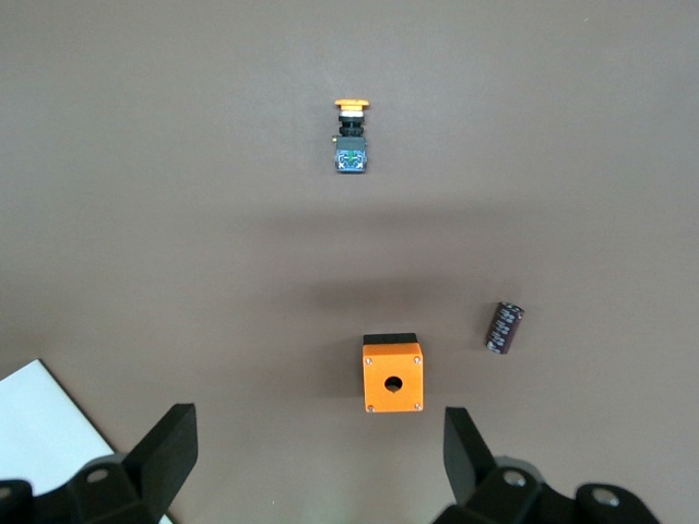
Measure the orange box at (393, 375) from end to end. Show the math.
Physical span ≈ 9.6 cm
Opposite edges: (392, 334), (394, 411)
Span in the image = √((394 − 392)² + (411 − 334)²) = 77 px
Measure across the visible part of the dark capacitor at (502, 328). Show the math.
Physical span ≈ 6.7 cm
Opposite edges: (493, 352), (512, 304)
Span in the image = √((512 − 493)² + (352 − 304)²) = 52 px
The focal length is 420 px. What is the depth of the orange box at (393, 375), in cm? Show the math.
Distance from the camera = focal length × physical span / span in the image = 420 × 9.6 / 77 = 52.4 cm
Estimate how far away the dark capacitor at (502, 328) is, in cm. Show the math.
Distance from the camera = focal length × physical span / span in the image = 420 × 6.7 / 52 = 54.1 cm
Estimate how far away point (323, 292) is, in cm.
55.6
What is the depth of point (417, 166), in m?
0.51
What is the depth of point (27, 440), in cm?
52.5
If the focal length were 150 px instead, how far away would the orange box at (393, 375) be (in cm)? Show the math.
Distance from the camera = focal length × physical span / span in the image = 150 × 9.6 / 77 = 18.7 cm
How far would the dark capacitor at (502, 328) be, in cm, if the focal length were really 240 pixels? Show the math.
Distance from the camera = focal length × physical span / span in the image = 240 × 6.7 / 52 = 30.9 cm
